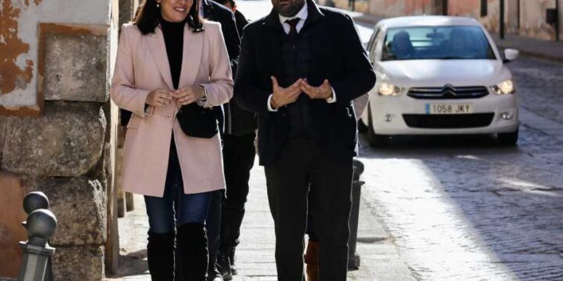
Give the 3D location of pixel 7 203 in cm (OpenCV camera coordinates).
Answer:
(-144, 33, 733)

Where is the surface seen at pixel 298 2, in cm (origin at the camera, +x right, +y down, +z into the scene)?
(8, -62, 630)

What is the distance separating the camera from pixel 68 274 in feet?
24.1

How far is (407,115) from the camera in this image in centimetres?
1473

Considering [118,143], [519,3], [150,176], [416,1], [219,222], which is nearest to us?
[150,176]

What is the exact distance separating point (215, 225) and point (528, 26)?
29.8 m

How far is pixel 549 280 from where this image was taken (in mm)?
8038

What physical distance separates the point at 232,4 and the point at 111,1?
0.88 meters

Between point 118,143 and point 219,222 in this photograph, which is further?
point 118,143

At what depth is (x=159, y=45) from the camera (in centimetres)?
642

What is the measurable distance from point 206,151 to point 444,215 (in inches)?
176

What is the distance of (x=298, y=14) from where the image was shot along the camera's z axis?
6359mm

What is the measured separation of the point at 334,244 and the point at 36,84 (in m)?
1.99

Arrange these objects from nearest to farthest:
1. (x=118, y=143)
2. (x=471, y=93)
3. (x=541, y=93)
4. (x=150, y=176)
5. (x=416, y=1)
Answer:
1. (x=150, y=176)
2. (x=118, y=143)
3. (x=471, y=93)
4. (x=541, y=93)
5. (x=416, y=1)

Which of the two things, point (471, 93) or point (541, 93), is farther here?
point (541, 93)

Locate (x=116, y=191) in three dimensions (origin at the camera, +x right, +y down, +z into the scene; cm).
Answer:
(-99, 31, 844)

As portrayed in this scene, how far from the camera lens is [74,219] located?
7.31 m

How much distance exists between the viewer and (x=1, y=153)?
7335 mm

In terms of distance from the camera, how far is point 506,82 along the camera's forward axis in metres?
14.9

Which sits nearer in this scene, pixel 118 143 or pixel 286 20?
pixel 286 20

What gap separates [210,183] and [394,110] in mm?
8554

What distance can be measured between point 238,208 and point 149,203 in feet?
5.60

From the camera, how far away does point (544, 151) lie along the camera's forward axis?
14319 mm
